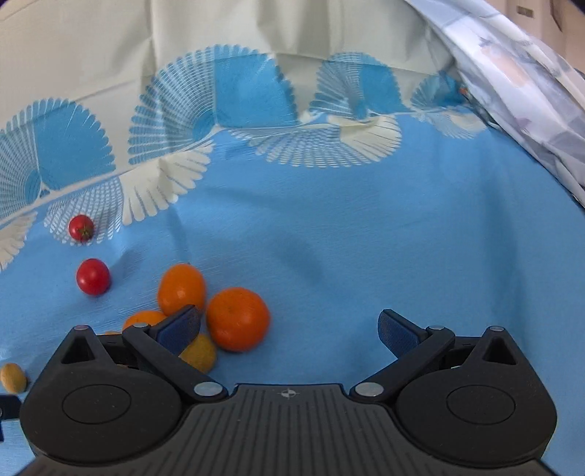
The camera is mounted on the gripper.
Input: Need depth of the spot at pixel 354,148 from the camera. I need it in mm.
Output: 346 mm.
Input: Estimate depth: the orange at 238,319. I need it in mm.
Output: 144 mm.
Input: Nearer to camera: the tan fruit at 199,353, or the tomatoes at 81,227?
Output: The tan fruit.
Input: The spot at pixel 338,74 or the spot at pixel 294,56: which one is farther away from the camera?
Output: The spot at pixel 338,74.
